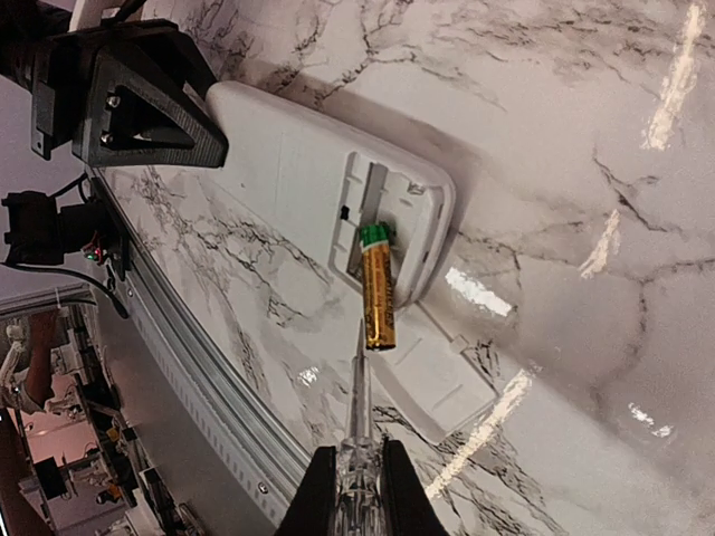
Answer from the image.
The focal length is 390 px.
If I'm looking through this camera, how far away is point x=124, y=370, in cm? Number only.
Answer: 54.8
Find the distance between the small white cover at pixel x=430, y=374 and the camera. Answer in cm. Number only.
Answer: 14.1
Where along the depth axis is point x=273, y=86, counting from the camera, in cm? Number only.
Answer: 17.5
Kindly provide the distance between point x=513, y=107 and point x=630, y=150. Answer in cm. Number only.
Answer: 3.8
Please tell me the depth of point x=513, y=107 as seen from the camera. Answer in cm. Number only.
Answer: 10.3
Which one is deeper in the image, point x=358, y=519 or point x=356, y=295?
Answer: point x=356, y=295
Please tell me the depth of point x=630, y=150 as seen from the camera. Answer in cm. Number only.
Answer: 8.2
